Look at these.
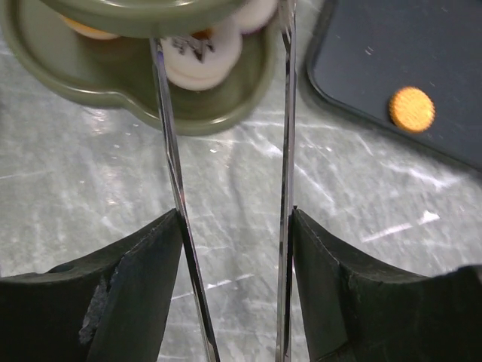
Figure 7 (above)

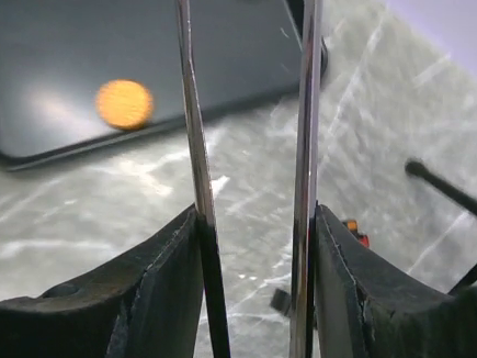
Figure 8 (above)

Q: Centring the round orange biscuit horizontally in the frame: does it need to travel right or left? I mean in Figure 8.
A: Right.
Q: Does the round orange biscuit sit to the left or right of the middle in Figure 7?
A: Right.
